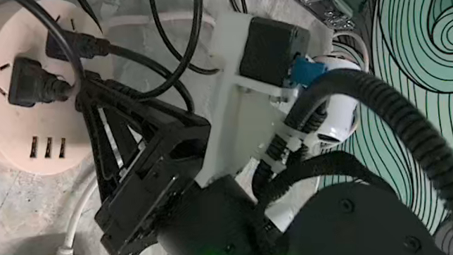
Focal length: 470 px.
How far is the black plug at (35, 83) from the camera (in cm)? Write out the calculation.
Physical size ≈ 4.0 cm
Edges: (9, 78), (70, 90)
Size in pixels = sqrt((70 - 9)^2 + (90 - 78)^2) = 62 px
Depth = focal length * physical size / size in pixels = 470 * 4.0 / 62 = 30.3 cm
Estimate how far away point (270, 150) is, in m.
0.258
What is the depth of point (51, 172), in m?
0.335
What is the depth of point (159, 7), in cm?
43.5
